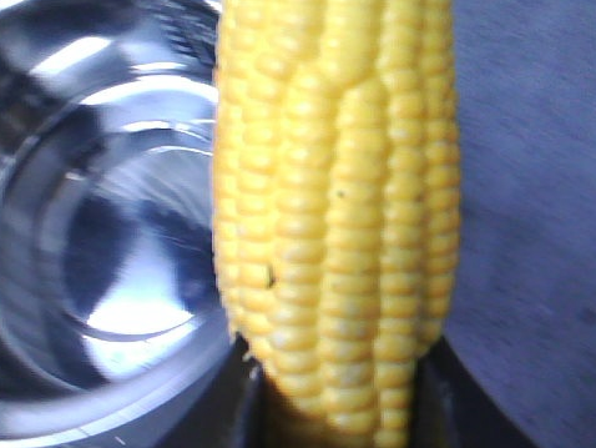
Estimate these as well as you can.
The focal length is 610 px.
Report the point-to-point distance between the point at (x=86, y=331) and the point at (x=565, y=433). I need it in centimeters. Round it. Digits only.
26

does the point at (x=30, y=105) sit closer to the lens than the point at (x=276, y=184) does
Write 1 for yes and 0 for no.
0

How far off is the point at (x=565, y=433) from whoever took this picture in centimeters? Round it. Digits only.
31

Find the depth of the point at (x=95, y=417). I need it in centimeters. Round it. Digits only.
23

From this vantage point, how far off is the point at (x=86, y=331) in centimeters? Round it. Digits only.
35

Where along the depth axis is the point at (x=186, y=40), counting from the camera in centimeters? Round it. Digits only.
32

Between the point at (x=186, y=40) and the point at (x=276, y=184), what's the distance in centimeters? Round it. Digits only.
25

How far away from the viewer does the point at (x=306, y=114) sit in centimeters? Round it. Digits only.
9

